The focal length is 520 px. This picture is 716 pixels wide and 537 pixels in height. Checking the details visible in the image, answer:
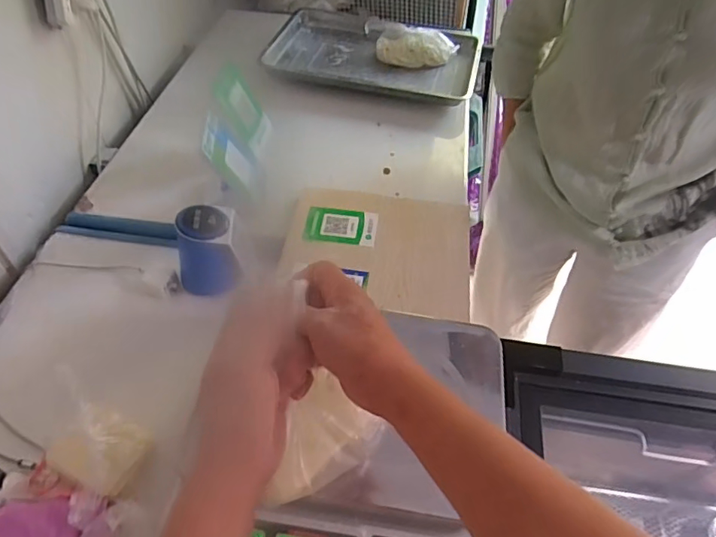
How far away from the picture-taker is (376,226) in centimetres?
87.9

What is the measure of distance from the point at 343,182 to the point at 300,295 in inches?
23.37

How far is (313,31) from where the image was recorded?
1.358m

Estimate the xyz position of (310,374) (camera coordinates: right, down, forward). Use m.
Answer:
(-0.040, 0.091, 0.440)

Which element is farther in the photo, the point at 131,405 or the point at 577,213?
the point at 577,213

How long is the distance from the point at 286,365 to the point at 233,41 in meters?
1.060

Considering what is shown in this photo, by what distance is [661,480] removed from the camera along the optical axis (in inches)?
39.97

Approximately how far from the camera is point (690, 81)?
0.699 m

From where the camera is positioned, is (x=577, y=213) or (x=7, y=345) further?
(x=577, y=213)

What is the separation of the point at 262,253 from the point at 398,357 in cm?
48.3

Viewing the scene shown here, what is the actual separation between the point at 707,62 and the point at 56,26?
3.295 feet

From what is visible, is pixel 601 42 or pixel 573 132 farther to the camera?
pixel 573 132

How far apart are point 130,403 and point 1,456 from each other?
16.0 cm

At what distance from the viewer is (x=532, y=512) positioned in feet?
0.956

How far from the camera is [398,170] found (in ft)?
3.349

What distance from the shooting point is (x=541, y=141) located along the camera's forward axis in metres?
0.917

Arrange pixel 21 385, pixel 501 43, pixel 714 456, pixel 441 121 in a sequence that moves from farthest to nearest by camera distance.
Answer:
pixel 441 121 > pixel 501 43 > pixel 714 456 > pixel 21 385

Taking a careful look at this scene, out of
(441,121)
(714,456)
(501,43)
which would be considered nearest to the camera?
(714,456)

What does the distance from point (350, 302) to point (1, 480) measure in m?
0.456

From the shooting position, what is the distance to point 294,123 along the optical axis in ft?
3.575

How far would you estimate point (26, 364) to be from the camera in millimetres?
713

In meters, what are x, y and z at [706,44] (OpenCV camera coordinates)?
(0.444, -0.285, 0.659)

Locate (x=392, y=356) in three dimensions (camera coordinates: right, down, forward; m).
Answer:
(0.024, 0.062, 0.363)
